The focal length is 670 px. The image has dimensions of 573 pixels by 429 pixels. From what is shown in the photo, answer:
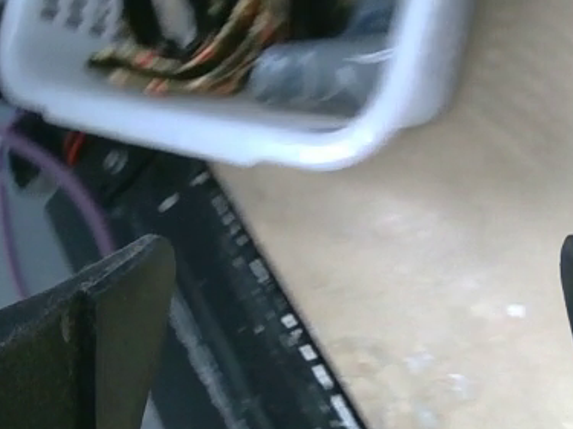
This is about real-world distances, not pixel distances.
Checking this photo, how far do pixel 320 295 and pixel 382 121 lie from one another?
155 millimetres

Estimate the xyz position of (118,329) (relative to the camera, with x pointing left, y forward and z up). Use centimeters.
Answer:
(2.9, 12.2, -2.0)

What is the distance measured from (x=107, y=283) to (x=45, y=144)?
0.415 metres

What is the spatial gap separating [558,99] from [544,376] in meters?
0.125

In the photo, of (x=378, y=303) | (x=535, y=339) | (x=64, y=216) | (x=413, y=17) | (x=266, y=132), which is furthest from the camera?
(x=64, y=216)

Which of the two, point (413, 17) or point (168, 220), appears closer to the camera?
point (413, 17)

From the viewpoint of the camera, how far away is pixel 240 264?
39.4cm

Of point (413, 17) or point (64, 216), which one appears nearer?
point (413, 17)

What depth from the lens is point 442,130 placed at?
0.326 m

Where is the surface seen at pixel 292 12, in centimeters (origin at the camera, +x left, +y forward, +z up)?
(-0.4, 33.1, 10.1)

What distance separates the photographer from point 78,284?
11.5 centimetres

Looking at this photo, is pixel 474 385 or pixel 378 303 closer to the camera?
pixel 474 385

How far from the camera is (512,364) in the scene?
0.960 ft

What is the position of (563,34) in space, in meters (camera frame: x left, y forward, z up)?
(-0.129, 0.292, 0.084)

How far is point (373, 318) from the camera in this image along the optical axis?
13.34 inches

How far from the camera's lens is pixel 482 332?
0.993 ft

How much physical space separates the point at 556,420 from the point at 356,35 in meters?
0.203

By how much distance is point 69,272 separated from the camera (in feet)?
1.593

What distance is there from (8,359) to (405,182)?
26.7 cm

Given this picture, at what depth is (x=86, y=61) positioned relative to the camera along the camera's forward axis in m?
0.397

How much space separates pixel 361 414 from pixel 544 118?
172 mm

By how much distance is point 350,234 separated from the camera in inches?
13.89

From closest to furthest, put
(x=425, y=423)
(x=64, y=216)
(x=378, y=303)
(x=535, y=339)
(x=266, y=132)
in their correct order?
1. (x=266, y=132)
2. (x=535, y=339)
3. (x=425, y=423)
4. (x=378, y=303)
5. (x=64, y=216)
